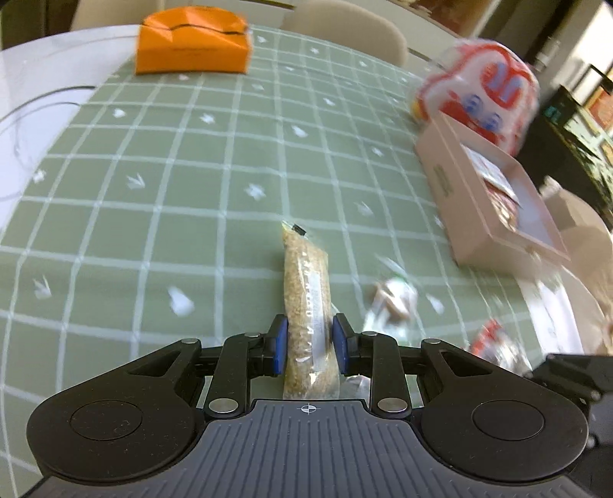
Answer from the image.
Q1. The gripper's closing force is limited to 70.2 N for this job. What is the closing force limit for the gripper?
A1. The closing force limit is 70.2 N.

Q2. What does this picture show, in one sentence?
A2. A black gripper is positioned around a long, tan, wrapped item on a green checked tablecloth, with other packets and an open box nearby.

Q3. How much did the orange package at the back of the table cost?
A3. I can't tell its price from the photo.

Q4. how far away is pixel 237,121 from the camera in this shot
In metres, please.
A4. The distance from the camera to pixel 237,121 is 0.269 m.

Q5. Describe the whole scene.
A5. A table is covered with a green cloth that has a pale grid and small white marks. A black gripper reaches in from the bottom towards a long tan item, with small wrapped things to its right. An orange package sits at the back left, and an open pinkish box and a red and white bag are on the right, with pale chairs behind.

